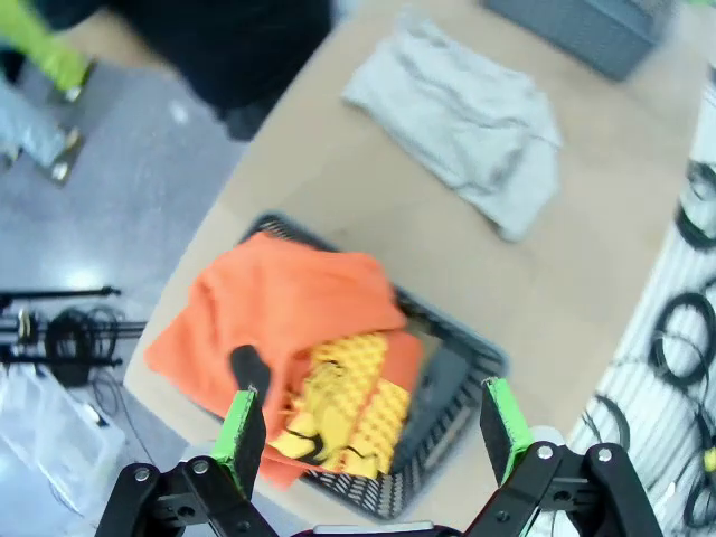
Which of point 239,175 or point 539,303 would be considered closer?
point 539,303

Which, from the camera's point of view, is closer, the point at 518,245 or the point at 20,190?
the point at 518,245

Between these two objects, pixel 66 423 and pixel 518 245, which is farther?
pixel 66 423

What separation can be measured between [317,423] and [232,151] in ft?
4.67

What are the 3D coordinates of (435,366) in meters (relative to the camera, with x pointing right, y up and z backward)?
(0.096, -0.119, -0.487)

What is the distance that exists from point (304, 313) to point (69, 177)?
2011 millimetres

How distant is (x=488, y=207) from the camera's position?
1.573ft

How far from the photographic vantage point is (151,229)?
1.52 metres

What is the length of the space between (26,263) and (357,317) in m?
2.22

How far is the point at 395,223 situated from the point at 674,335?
1.838ft

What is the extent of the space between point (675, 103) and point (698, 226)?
0.26m

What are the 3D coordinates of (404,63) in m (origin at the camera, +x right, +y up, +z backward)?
(0.062, 0.280, -0.498)

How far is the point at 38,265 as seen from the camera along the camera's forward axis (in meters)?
1.62

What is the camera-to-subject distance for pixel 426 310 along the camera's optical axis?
38.7 centimetres

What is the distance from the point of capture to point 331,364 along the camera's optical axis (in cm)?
29.3

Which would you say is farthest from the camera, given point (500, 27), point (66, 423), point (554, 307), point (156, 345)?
point (66, 423)

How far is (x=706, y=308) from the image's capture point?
554mm

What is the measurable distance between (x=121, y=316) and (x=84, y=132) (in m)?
0.97

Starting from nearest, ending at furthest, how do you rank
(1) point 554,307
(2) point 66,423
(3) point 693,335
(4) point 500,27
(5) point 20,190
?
(1) point 554,307 → (4) point 500,27 → (3) point 693,335 → (2) point 66,423 → (5) point 20,190

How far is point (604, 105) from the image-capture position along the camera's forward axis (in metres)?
0.49

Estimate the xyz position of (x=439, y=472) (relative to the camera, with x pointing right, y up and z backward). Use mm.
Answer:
(79, -198, -358)

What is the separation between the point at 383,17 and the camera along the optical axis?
1.793 feet

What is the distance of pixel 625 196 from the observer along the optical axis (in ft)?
1.57
